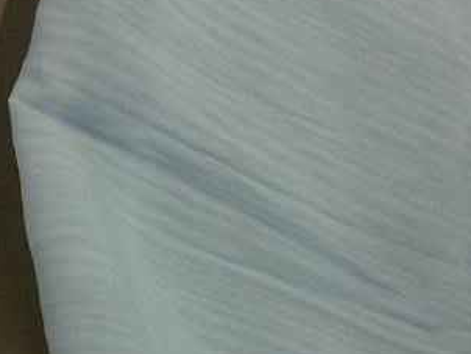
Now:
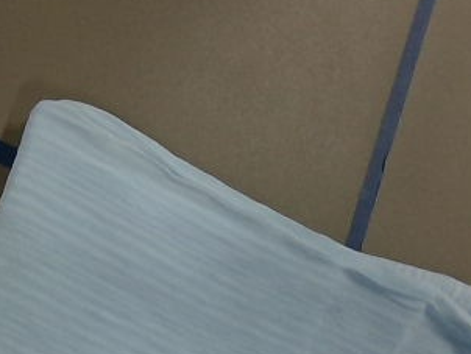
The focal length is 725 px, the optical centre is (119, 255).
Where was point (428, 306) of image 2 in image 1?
out of view
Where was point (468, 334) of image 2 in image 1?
out of view
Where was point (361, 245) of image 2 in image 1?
out of view
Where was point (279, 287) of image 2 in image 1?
out of view
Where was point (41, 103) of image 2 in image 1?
out of view
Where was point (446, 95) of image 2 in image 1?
out of view
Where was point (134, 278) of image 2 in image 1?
out of view
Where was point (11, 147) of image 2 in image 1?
out of view
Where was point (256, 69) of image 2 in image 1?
out of view
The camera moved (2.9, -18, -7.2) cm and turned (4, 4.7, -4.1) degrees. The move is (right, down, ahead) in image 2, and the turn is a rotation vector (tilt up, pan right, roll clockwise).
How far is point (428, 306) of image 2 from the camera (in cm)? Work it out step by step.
Match in image 1: out of view, so can't triangulate
Depth by eye ≈ 38.0 cm
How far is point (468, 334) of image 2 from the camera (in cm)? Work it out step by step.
Match in image 1: out of view, so can't triangulate
Depth by eye ≈ 38.6 cm
